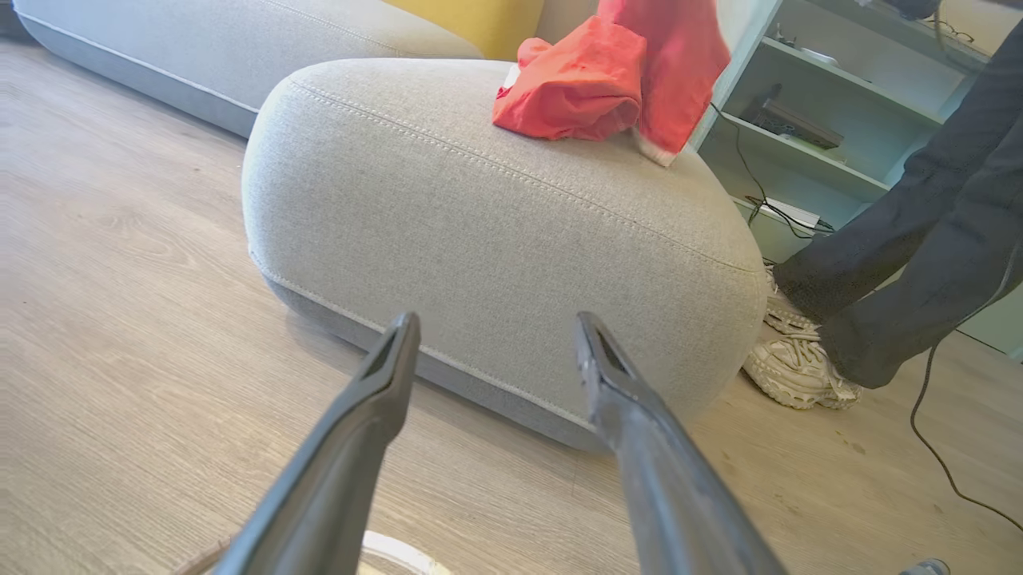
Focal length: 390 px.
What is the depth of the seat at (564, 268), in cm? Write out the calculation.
Real span: about 54.2 cm
Edge pixels: (256, 120), (744, 355)
Span in the image = sqrt((744 - 256)^2 + (355 - 120)^2) = 542 px
Distance = focal length * real span / span in the image = 390 * 54.2 / 542 = 39.0 cm
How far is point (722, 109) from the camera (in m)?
1.362
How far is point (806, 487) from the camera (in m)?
0.612
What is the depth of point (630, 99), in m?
0.356
